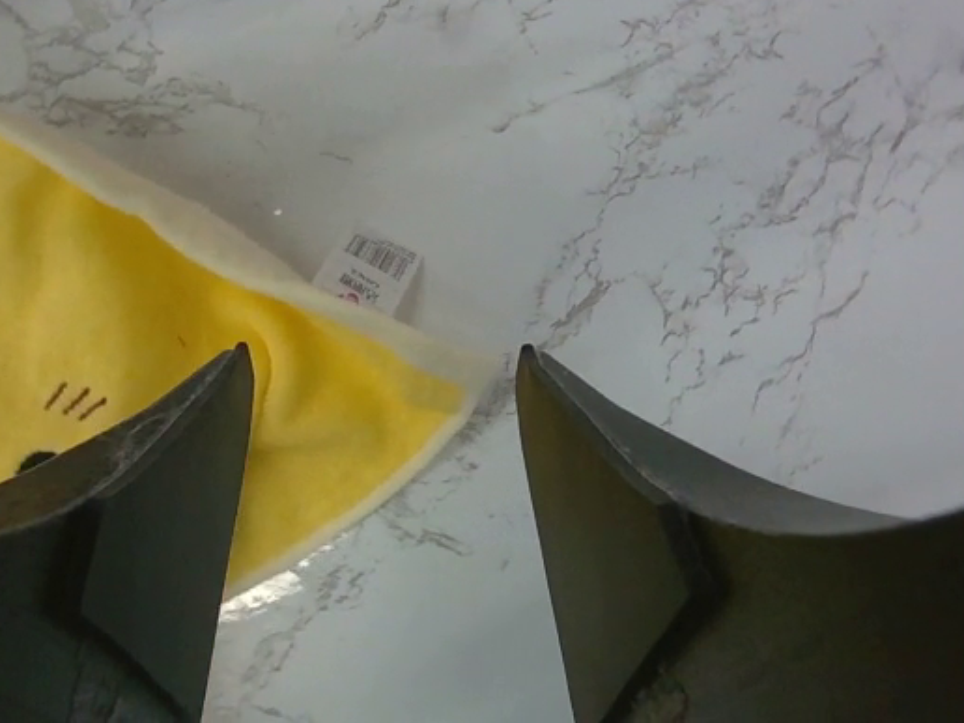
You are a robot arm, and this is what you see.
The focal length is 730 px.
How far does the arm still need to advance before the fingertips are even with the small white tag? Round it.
Around 4 inches
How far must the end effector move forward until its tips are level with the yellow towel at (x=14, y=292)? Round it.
Around 3 inches
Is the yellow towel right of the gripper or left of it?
Left
